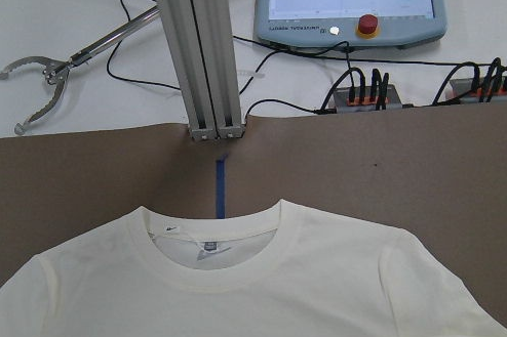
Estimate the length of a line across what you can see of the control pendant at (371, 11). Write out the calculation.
Physical size: about 30.1 cm
Opposite edges: (255, 11), (444, 11)
Size in pixels = 444 - 255 = 189 px
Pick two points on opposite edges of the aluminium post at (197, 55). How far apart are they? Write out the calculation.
Physical size: about 6.2 cm
Opposite edges: (172, 58), (233, 51)
Size in pixels = sqrt((233 - 172)^2 + (58 - 51)^2) = 61 px
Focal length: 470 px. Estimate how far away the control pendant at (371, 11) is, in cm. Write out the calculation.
Distance = focal length * physical size / size in pixels = 470 * 30.1 / 189 = 74.9 cm
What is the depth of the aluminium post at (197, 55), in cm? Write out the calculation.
Distance = focal length * physical size / size in pixels = 470 * 6.2 / 61 = 47.8 cm
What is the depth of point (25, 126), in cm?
76.0
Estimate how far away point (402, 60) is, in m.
0.745
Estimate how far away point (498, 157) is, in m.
0.551
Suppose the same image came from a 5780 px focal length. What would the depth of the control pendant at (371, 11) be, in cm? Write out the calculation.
Distance = focal length * physical size / size in pixels = 5780 * 30.1 / 189 = 920.5 cm
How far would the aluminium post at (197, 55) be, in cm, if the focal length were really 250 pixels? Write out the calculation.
Distance = focal length * physical size / size in pixels = 250 * 6.2 / 61 = 25.4 cm
